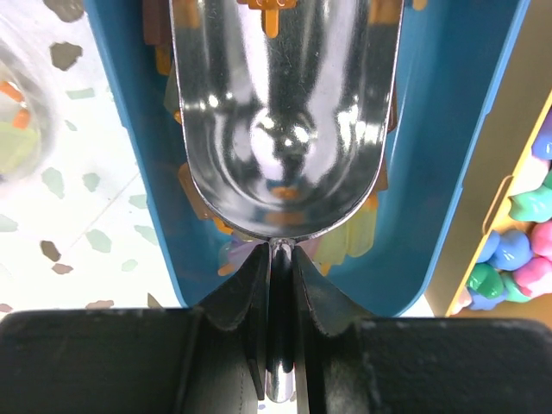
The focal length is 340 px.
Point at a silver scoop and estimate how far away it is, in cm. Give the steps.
Location: (285, 112)
Opposite edges: (185, 143), (384, 143)
Size in the image = 384 − 185 = 199 px
Real size ≈ 6.3 cm
Depth = focal length × real size / size in the image = 340 × 6.3 / 199 = 10.8 cm
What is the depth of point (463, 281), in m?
0.14
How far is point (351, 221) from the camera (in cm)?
15.7
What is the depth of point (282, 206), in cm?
11.6
